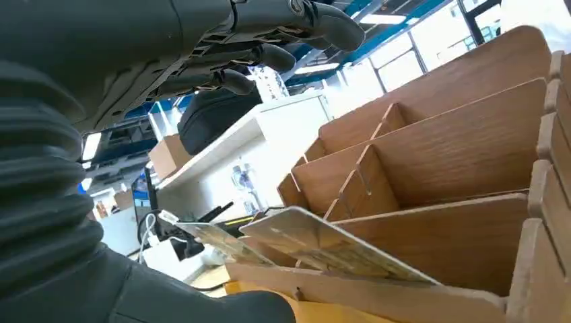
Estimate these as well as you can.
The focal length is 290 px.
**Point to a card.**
(323, 245)

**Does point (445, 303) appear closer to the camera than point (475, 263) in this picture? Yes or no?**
yes

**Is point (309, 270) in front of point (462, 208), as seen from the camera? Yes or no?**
no

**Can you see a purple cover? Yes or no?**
no

